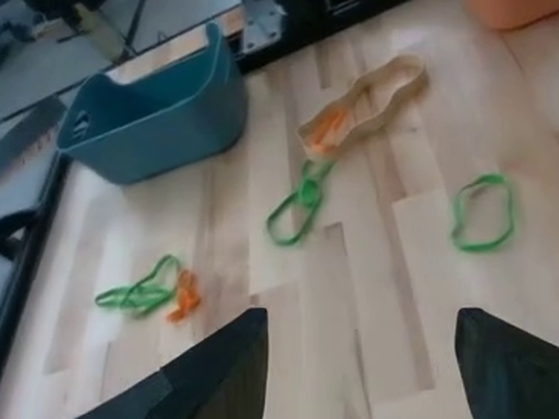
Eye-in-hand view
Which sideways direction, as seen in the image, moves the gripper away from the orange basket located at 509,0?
left
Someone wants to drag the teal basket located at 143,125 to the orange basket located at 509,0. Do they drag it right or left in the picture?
right
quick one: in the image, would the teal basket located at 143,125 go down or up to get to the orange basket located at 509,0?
up
